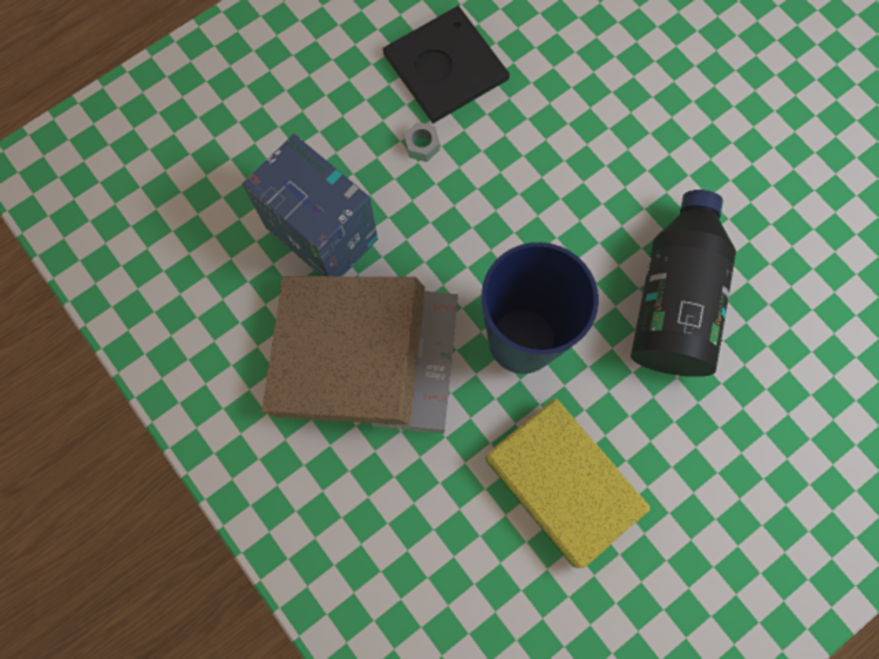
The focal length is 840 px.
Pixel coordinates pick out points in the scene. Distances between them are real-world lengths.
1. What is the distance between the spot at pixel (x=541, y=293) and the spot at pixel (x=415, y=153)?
16 centimeters
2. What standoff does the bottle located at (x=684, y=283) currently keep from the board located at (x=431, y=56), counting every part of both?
17 centimeters
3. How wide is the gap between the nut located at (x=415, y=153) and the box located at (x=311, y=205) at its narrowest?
7 centimeters
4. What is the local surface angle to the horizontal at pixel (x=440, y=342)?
0°
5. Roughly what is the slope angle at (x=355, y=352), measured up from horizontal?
16°
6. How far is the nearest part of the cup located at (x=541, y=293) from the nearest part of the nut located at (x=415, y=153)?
14 centimeters
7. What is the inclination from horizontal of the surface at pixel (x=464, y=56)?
0°
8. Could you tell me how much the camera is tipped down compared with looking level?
75°
